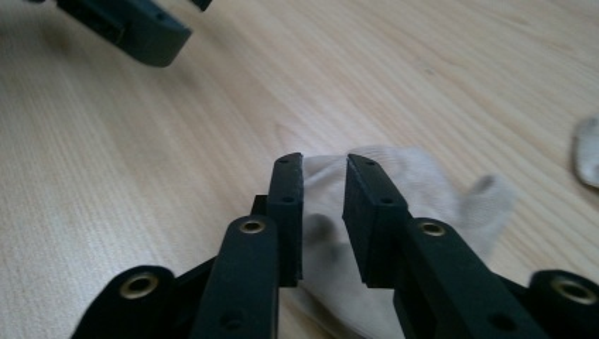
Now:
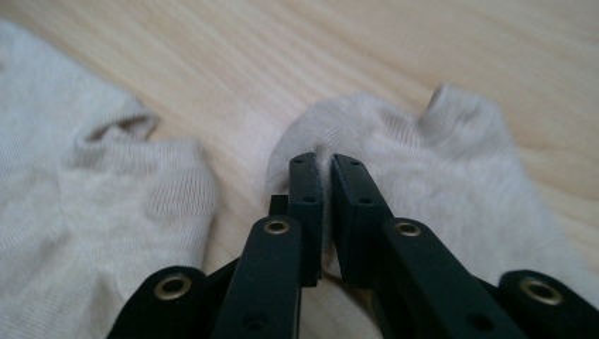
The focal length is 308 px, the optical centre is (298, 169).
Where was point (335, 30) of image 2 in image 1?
[527, 135]
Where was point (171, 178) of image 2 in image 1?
hidden
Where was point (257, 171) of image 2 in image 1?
hidden
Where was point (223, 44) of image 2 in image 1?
[426, 134]
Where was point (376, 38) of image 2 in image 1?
[570, 150]
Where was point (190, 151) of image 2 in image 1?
hidden
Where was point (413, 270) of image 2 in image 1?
on the gripper
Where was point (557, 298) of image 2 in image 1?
on the gripper
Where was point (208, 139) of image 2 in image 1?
hidden
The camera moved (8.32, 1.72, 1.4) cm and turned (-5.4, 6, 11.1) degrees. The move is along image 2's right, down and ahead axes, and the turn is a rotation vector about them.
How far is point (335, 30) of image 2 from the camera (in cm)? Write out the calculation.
Match in image 1: (527, 135)
Lens distortion: small
With the camera's turn undone = (527, 135) rotated by (5.4, -6, -11.1) degrees = (472, 70)
Shift in x = 472 − 335 = 137 px
Pixels from centre = 472 − 298 = 174 px
Depth = (focal length × move right − pixels from centre × move ahead) ÷ shift = (308 × 8.32 − 174 × 1.4) ÷ 137 = (2562.56 − 243.6) ÷ 137 = 2318.96 ÷ 137 = 16.9 cm
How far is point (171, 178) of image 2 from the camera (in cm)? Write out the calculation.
Match in image 1: hidden, so can't triangulate
Depth ≈ 10.8 cm
